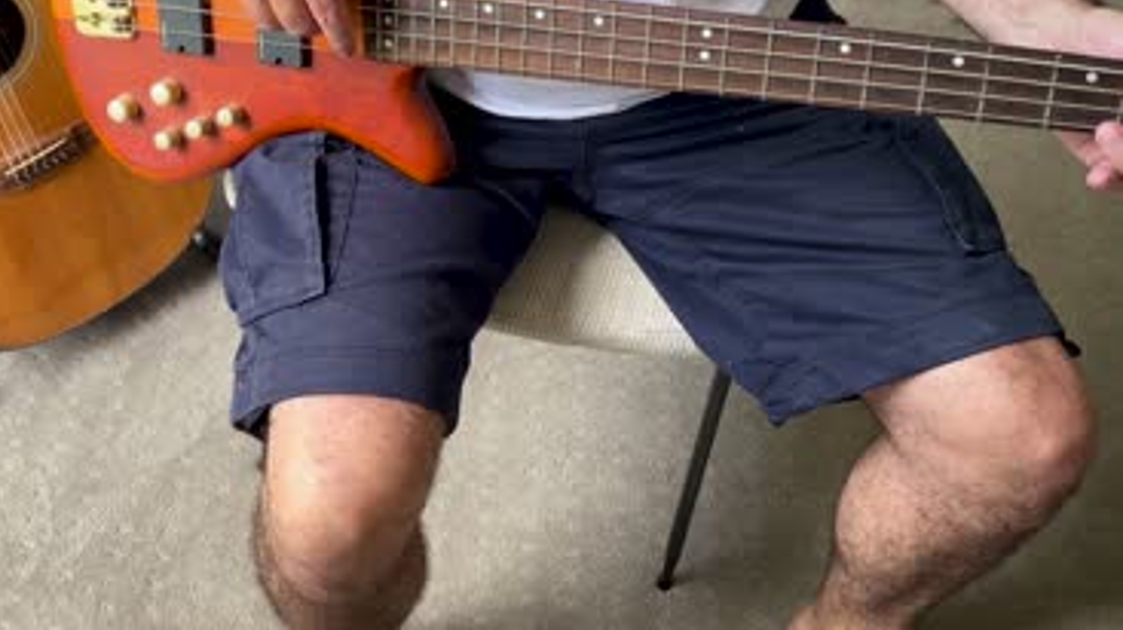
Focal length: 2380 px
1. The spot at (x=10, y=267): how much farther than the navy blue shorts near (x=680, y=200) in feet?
1.6 ft
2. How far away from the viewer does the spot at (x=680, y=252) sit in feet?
6.5 ft
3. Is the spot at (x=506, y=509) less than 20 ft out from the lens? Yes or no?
yes
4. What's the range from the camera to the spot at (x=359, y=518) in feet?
6.1 ft
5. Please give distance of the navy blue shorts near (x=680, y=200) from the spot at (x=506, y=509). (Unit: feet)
1.8 ft
